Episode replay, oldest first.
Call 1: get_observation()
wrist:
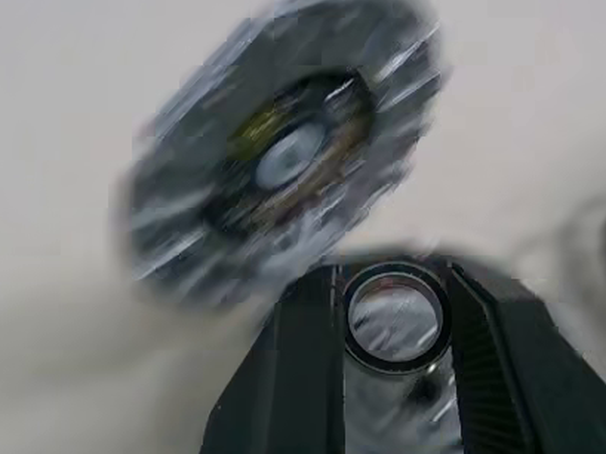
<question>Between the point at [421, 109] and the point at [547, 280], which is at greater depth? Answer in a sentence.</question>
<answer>The point at [547, 280] lies farther out.</answer>
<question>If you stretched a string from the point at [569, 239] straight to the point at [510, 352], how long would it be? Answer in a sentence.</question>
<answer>I'd say 17.0 centimeters.</answer>
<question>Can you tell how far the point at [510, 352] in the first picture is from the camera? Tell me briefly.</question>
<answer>Close to 6.7 centimeters.</answer>
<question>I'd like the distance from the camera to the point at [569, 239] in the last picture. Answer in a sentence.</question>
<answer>It's about 21.8 centimeters away.</answer>
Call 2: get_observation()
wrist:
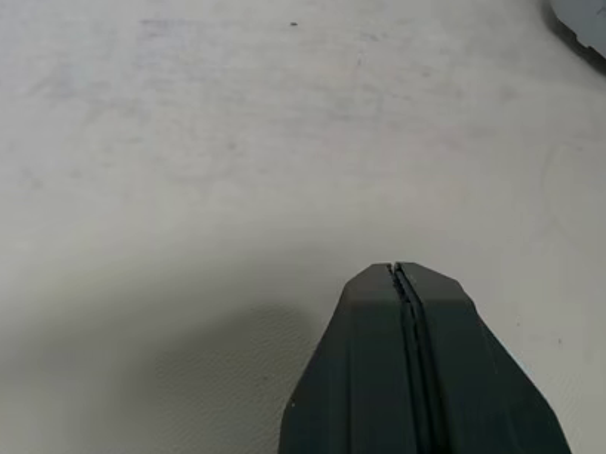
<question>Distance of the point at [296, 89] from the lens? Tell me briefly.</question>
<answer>16.5 centimeters, roughly.</answer>
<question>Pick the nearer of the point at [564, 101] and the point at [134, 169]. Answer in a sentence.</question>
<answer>The point at [134, 169] is nearer the lens.</answer>
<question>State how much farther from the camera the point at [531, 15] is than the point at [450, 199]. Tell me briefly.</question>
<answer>6.6 centimeters more distance.</answer>
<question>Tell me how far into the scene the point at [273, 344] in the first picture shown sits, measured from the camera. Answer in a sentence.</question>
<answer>It's 7.2 centimeters away.</answer>
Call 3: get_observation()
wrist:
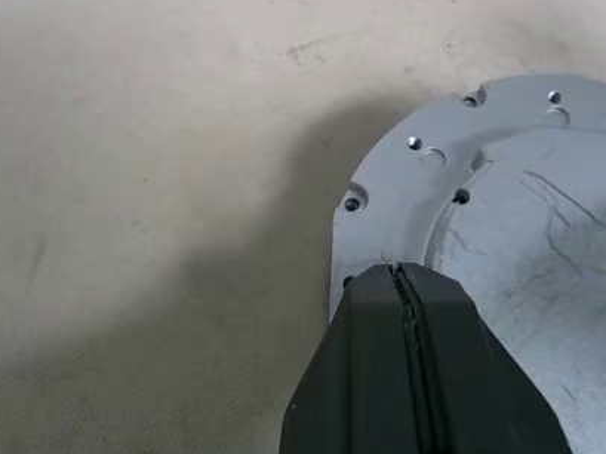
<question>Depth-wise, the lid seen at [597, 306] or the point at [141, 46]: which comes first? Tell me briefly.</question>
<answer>Should be the lid seen at [597, 306].</answer>
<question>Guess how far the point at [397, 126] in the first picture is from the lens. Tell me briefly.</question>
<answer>16.0 centimeters.</answer>
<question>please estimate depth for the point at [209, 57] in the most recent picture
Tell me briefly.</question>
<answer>Close to 14.6 centimeters.</answer>
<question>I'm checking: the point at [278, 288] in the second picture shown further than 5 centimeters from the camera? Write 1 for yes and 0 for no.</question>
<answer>1</answer>
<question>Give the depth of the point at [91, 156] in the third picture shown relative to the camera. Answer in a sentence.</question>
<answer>The depth is 12.7 centimeters.</answer>
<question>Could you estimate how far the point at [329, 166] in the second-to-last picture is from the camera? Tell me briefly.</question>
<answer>Approximately 14.5 centimeters.</answer>
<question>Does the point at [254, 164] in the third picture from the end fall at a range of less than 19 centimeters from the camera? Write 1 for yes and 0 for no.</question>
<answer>1</answer>
